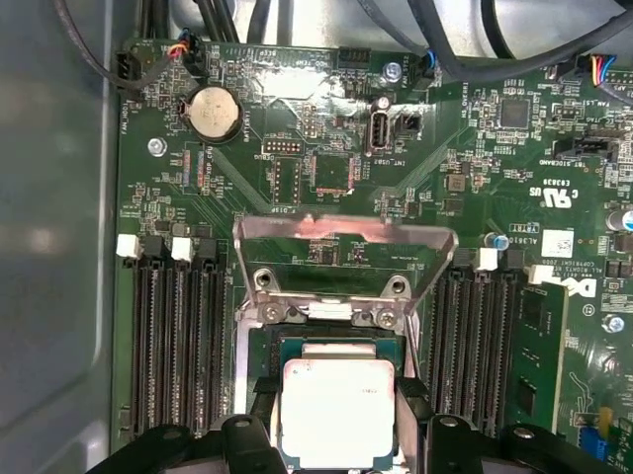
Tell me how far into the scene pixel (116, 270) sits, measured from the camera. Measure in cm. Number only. 16.3
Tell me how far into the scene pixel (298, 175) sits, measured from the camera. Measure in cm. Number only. 16.3
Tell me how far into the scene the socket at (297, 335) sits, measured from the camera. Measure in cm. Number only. 15.2
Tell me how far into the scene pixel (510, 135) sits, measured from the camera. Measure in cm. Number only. 16.3
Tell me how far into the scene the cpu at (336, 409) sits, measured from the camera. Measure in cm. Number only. 14.3
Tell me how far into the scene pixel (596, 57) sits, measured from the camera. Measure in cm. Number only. 14.4
